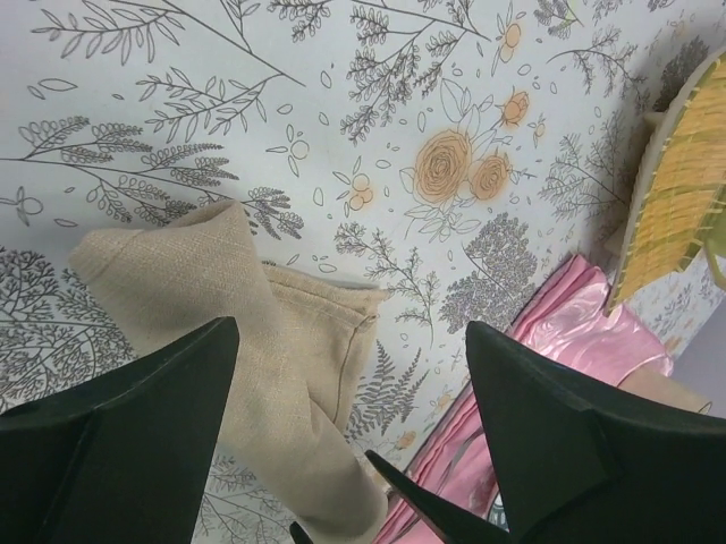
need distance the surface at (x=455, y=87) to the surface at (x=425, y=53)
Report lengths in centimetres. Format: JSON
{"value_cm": 2.6}
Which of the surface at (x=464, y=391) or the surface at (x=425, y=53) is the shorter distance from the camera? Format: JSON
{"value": "surface at (x=425, y=53)"}
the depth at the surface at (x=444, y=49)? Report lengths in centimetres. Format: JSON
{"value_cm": 20.1}
